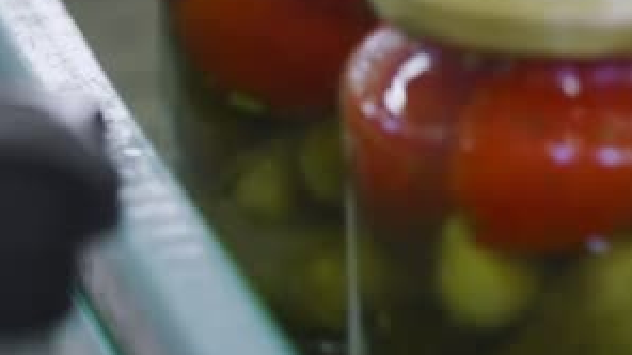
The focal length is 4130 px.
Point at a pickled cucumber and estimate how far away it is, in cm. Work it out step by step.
Position in the image: (481, 281)
Edges: (438, 244), (519, 315)
Size in pixels = sqrt((519 - 438)^2 + (315 - 244)^2) = 108 px
True size: about 2.0 cm
Distance from the camera = focal length * true size / size in pixels = 4130 * 2.0 / 108 = 76.5 cm
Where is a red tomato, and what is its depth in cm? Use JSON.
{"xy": [575, 150], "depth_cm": 75.1}
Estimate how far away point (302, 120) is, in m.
0.882
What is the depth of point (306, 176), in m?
0.882
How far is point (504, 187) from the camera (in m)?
0.755
